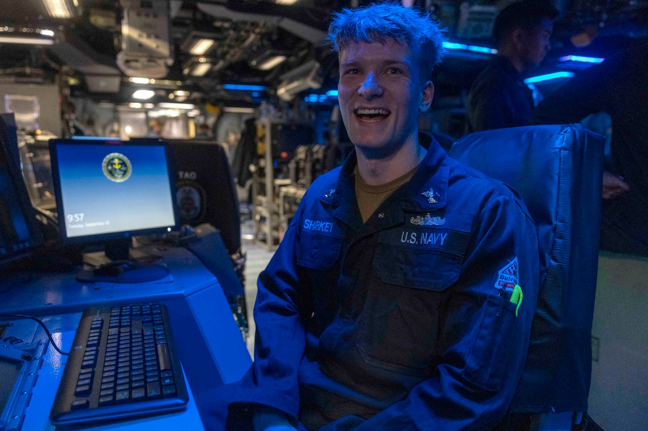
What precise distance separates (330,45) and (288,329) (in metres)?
0.89

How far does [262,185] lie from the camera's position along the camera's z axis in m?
7.58

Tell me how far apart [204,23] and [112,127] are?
6.80 meters

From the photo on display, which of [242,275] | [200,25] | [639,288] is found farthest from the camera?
[200,25]

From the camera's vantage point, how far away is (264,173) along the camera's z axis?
7.29 m

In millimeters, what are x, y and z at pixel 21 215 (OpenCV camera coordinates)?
(-1058, -1, 1412)

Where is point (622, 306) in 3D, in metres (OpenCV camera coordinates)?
(1.18, 0.36, 1.63)

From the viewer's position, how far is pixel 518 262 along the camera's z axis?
91cm

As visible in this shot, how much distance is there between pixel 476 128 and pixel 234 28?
5.05m

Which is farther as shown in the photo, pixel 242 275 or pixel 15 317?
pixel 242 275

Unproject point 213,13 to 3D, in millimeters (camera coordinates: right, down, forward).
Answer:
(-1327, -2419, 4816)

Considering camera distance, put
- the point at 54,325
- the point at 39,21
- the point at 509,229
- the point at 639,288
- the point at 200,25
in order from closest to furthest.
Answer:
the point at 509,229 < the point at 54,325 < the point at 639,288 < the point at 39,21 < the point at 200,25

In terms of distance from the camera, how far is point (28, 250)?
1.42 meters

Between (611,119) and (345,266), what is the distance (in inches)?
49.7

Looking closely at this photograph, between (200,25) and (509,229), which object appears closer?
(509,229)

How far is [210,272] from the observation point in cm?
160

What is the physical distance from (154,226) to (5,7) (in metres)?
4.91

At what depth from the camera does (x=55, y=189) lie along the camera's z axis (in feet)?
4.82

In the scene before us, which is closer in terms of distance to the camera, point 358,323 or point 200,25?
point 358,323

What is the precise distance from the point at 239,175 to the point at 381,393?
6848mm

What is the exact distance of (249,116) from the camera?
12886 millimetres

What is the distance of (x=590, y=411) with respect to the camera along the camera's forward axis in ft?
5.59

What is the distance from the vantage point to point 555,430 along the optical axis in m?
0.93
